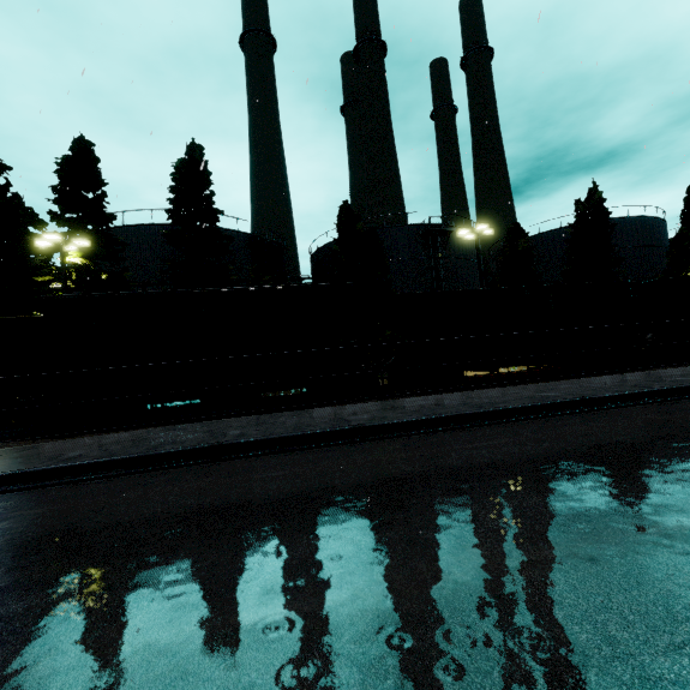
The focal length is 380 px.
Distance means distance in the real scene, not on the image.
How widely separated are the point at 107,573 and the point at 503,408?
8.26 m

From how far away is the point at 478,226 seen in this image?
2448 centimetres

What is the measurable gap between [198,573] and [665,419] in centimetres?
875

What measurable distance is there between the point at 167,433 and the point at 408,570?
9.70 metres

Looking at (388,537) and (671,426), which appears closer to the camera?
(388,537)

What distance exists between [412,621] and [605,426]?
684cm

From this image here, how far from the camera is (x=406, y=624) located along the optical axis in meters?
2.40

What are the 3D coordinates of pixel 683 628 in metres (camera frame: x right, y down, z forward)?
(1.91, 1.60, 2.10)

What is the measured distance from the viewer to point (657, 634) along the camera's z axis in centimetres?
208

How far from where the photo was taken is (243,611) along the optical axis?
8.97ft

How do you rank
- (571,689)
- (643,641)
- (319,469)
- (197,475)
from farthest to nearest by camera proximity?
(197,475), (319,469), (643,641), (571,689)

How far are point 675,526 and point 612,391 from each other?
8556 mm

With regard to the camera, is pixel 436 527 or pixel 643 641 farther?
pixel 436 527

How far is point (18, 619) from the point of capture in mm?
2978

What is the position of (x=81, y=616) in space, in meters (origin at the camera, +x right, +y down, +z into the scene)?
(-1.94, 2.00, 2.92)

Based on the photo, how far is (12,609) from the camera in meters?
3.15

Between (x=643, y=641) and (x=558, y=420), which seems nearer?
(x=643, y=641)

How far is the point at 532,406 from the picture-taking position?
9.31m

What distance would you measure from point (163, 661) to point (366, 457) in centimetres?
473

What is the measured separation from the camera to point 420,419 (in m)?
8.85

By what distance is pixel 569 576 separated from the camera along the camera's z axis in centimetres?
270

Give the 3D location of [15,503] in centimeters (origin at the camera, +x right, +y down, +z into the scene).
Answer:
(-528, 255, 639)

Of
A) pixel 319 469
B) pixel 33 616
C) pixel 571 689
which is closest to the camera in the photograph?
pixel 571 689
